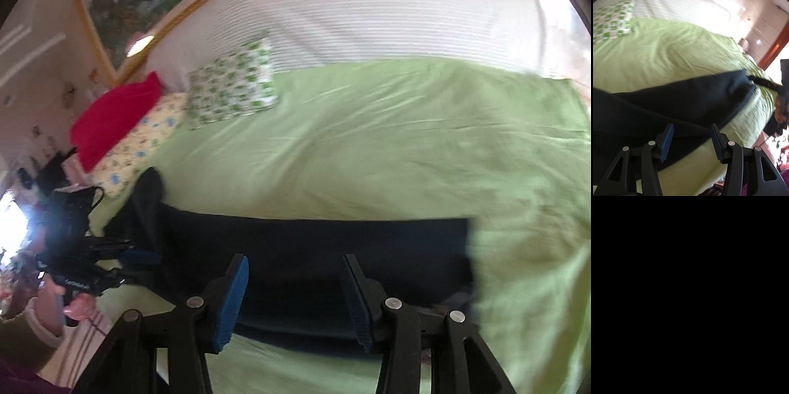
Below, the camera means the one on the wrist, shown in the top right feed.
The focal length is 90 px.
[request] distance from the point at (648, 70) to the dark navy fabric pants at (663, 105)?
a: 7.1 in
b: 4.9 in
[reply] b
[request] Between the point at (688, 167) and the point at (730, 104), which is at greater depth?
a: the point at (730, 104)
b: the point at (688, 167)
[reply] a
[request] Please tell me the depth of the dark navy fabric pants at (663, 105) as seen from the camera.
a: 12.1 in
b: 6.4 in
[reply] b
